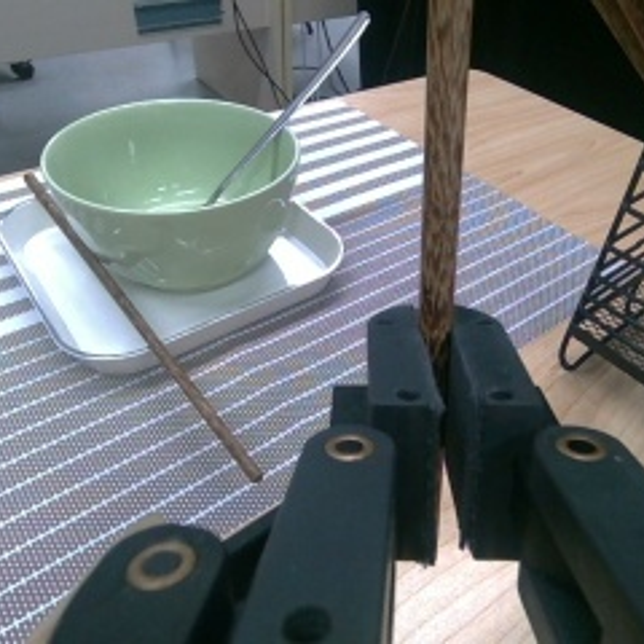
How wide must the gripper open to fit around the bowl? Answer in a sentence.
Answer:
A gripper closing on the bowl needs an opening of about 10.3 centimetres.
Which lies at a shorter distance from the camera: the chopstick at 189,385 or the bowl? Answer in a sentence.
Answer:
Comparing how far the chopstick at 189,385 and the bowl are from the camera, the nearer is the chopstick.
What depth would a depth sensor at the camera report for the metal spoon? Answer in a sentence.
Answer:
The camera depth at the metal spoon is 30.7 centimetres.
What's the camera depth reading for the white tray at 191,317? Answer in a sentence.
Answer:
The white tray at 191,317 has a depth from the camera of 29.1 centimetres.
